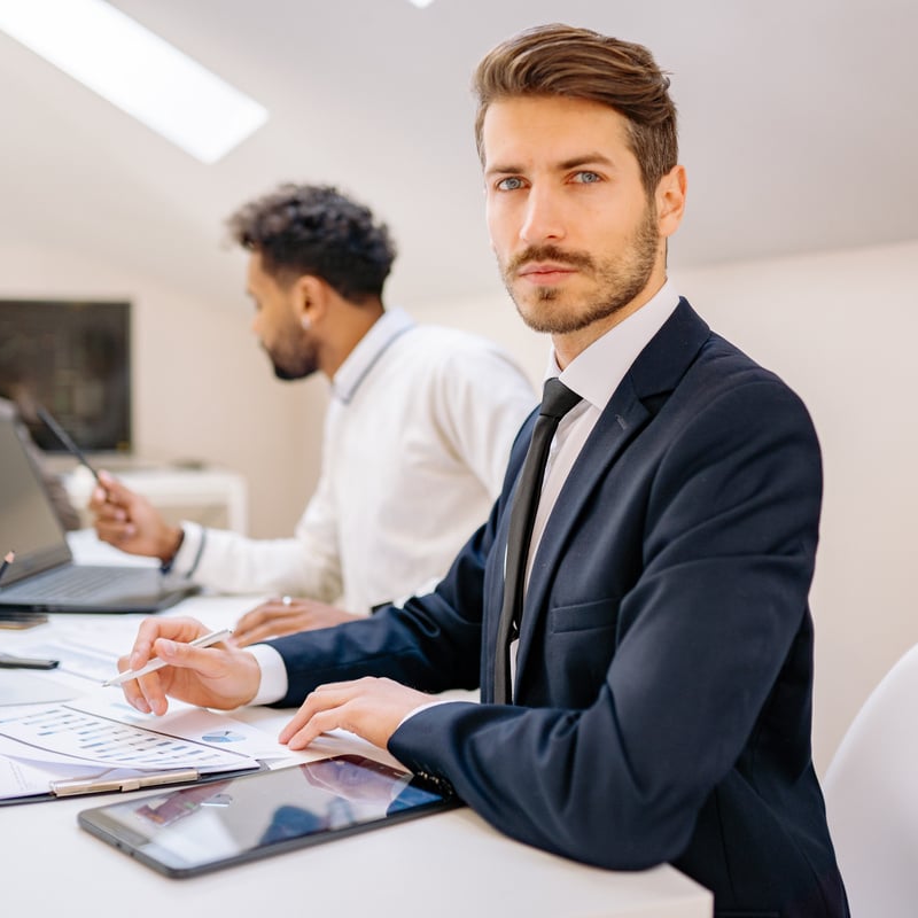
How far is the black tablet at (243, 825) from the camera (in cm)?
92.8
